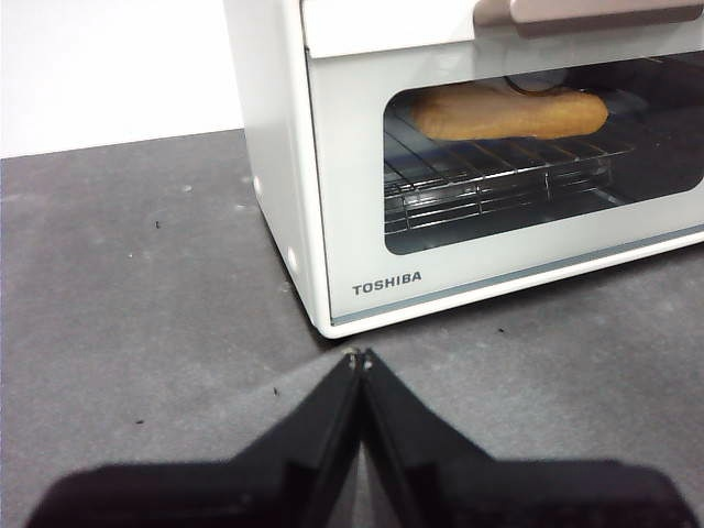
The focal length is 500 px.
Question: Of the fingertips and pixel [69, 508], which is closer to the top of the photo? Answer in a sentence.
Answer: The fingertips are nearer the top of the photo than pixel [69, 508].

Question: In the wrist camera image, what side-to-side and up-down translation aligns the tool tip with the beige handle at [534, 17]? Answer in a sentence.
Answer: To point right at the beige handle at [534, 17], I need to shift 66 mm to the right and 93 mm up.

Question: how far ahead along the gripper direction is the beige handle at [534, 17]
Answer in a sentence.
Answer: Only counting the approach direction, the beige handle at [534, 17] is forward of the fingertip plane by 110 mm.

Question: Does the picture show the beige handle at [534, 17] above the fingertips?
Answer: Yes.

